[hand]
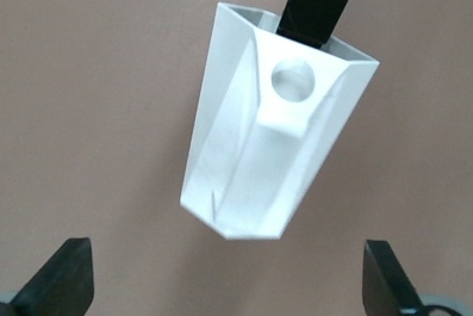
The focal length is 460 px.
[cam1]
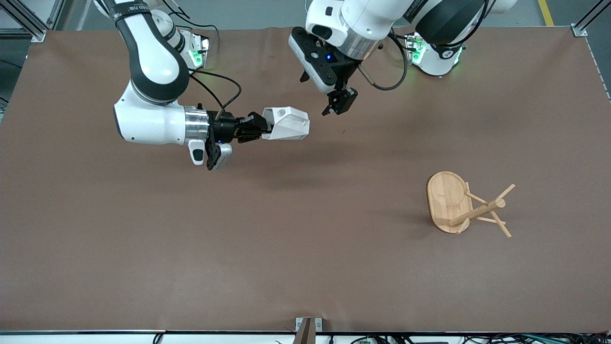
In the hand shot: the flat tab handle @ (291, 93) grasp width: 9.1 cm
